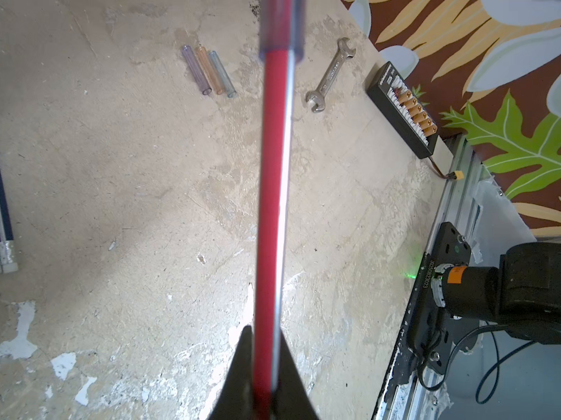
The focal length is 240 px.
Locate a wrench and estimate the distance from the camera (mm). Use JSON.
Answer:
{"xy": [330, 74], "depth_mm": 337}

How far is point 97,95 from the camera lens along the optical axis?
7.36 inches

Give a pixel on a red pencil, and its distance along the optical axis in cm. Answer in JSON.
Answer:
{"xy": [274, 181], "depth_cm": 5.5}

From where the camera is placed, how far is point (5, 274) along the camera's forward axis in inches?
5.56

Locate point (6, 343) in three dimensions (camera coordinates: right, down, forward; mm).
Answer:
(-176, 80, 137)

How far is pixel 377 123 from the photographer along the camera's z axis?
14.73 inches

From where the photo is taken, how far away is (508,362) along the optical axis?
423 millimetres

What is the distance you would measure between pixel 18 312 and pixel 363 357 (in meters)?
0.315

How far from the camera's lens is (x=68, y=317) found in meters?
0.154

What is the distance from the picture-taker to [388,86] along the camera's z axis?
1.220 feet

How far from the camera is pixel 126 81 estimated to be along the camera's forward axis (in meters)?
0.200

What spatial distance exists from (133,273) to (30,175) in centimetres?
9.9

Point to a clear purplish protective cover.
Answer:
[281,30]

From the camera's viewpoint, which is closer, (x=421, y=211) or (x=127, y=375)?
(x=127, y=375)

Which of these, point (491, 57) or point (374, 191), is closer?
point (374, 191)

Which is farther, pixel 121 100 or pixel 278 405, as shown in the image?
pixel 121 100

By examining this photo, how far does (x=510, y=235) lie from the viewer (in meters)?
0.513

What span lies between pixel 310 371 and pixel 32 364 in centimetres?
22.3

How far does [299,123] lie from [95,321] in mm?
273

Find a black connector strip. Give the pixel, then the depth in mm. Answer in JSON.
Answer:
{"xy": [402, 105], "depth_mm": 385}

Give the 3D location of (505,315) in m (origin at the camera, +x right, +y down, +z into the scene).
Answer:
(0.243, 0.107, 0.280)
